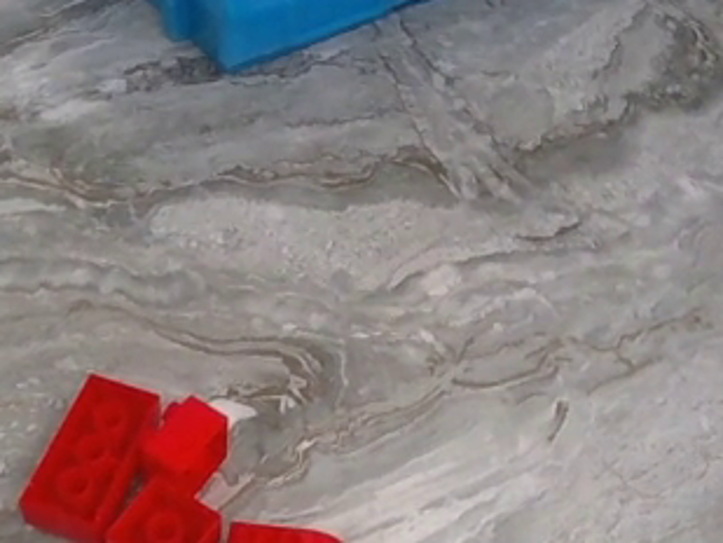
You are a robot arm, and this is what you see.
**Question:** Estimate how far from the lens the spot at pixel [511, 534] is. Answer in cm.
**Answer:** About 37.6 cm.

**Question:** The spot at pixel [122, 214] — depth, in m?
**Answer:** About 0.466 m.

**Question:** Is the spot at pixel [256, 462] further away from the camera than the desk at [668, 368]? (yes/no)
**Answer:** No.

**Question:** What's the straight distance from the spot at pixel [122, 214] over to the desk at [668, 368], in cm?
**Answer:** About 27.9 cm.

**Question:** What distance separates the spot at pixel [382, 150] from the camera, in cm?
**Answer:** About 52.3 cm.

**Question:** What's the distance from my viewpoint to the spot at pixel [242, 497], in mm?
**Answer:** About 369 mm.

